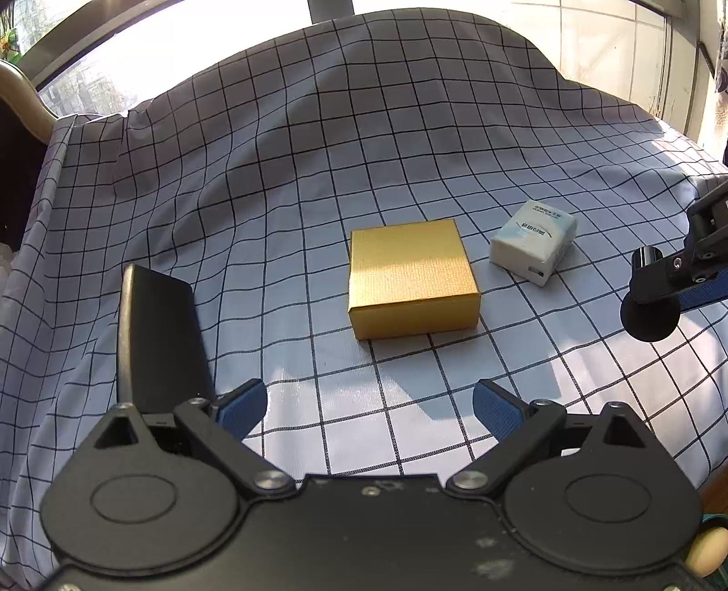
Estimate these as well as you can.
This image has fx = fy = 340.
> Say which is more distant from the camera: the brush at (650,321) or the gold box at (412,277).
The gold box
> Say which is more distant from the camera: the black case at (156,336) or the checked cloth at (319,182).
The checked cloth
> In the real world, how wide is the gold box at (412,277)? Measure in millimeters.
82 millimeters
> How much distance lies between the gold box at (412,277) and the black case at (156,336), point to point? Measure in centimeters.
18.6 centimeters
